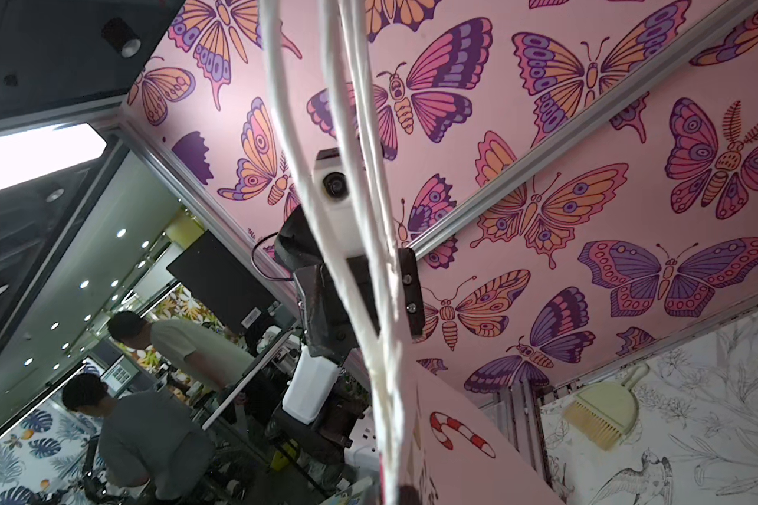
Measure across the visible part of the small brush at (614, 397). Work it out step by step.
Actual size ≈ 15.6 cm
Edge pixels: (584, 434), (643, 363)
Size in the image = √((643 - 584)² + (434 - 363)²) = 92 px
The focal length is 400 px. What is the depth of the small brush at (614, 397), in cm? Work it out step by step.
Distance = focal length × actual size / size in the image = 400 × 15.6 / 92 = 67.8 cm
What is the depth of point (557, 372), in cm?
84.4
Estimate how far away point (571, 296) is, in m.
0.758
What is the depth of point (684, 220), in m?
0.658
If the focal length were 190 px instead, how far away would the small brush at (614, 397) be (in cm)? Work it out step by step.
Distance = focal length × actual size / size in the image = 190 × 15.6 / 92 = 32.2 cm
